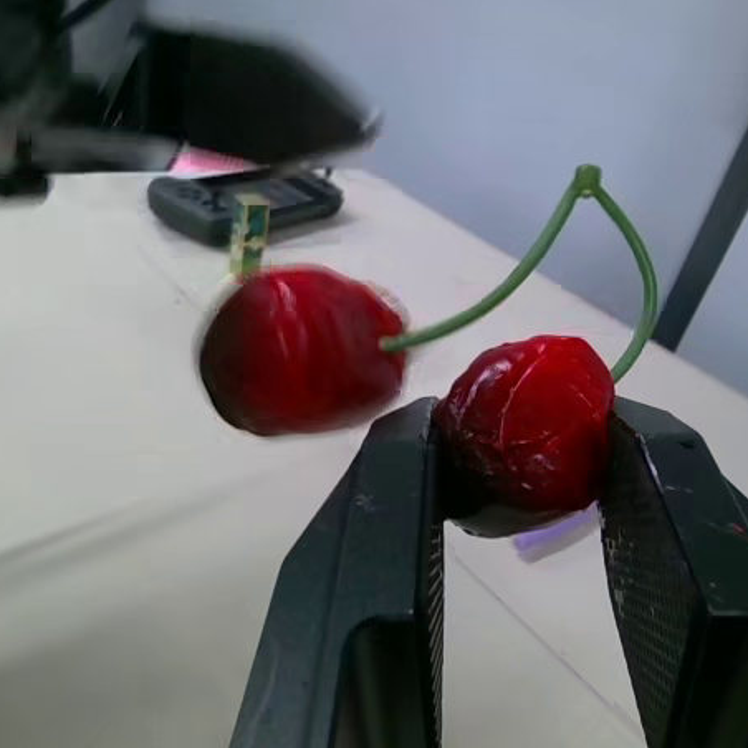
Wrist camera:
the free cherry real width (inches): 1
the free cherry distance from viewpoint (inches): 3
